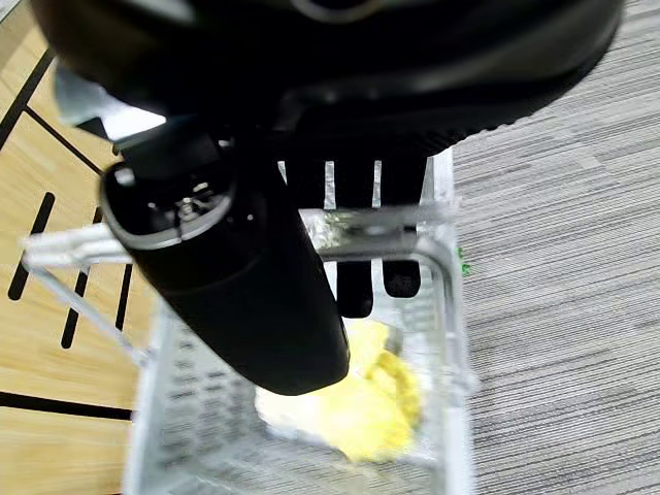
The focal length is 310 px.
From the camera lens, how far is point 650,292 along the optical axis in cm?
56.7

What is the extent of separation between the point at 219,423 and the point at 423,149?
31.2 centimetres

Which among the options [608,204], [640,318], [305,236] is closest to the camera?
[305,236]

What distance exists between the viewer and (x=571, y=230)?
665 millimetres

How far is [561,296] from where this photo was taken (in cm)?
60.0

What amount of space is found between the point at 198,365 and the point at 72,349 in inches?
14.26

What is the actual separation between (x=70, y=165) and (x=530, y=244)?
0.960 metres

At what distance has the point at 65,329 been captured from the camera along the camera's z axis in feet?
1.609

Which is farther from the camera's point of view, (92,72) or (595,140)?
(595,140)

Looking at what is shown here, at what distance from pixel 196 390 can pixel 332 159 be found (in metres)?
0.268

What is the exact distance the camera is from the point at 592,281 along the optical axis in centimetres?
60.2

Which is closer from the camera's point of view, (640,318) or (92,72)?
(92,72)

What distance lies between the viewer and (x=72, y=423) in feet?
1.482

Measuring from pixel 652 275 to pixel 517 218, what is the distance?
256 mm

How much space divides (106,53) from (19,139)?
70.2cm

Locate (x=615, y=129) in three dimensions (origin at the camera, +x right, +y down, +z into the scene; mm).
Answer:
(724, -325, 775)

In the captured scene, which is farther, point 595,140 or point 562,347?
point 595,140

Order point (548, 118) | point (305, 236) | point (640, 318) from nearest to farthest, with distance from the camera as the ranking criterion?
point (305, 236), point (640, 318), point (548, 118)

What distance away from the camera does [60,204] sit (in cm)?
56.0

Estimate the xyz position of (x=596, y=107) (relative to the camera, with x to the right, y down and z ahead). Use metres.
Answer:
(0.720, -0.403, 0.824)

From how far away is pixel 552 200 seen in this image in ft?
2.336

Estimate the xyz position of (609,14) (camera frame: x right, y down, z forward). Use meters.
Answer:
(0.042, -0.036, 0.045)

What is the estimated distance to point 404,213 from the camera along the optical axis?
93 millimetres
